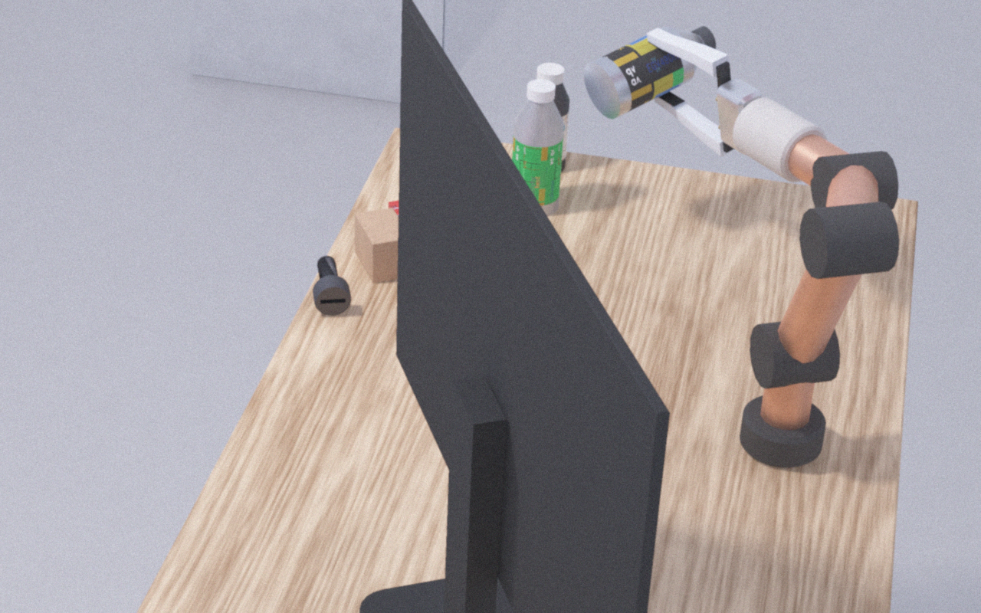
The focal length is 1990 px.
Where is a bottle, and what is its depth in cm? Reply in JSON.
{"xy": [539, 144], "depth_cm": 215.5}
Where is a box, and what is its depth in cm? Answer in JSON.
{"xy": [378, 243], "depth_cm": 205.8}
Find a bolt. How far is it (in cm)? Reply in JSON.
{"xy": [330, 289], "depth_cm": 201.1}
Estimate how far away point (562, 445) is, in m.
1.316
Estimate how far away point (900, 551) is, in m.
3.163
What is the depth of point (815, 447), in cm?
184.9
